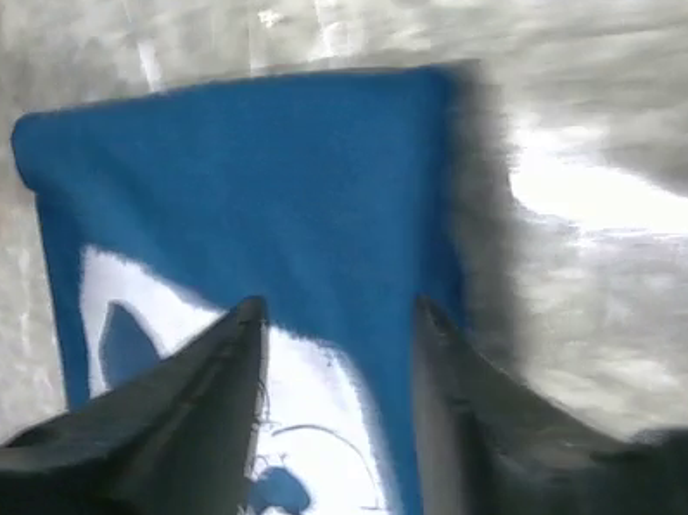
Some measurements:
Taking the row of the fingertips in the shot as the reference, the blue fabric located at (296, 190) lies above it.
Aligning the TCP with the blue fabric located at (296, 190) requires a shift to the left.
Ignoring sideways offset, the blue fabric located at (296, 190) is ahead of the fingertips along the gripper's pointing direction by 64 millimeters.
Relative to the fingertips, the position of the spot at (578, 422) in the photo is lower.
